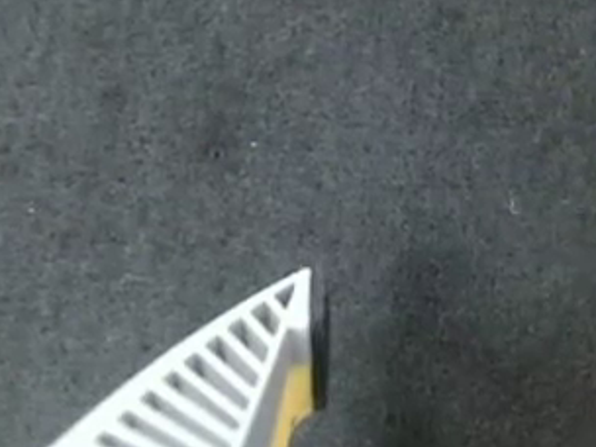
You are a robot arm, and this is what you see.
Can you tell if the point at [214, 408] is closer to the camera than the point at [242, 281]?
Yes

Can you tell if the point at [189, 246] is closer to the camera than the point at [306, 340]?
No

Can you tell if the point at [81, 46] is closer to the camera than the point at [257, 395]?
No

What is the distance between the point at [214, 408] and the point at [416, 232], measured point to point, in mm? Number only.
62

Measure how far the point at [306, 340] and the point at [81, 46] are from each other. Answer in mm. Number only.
80

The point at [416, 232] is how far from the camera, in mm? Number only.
154

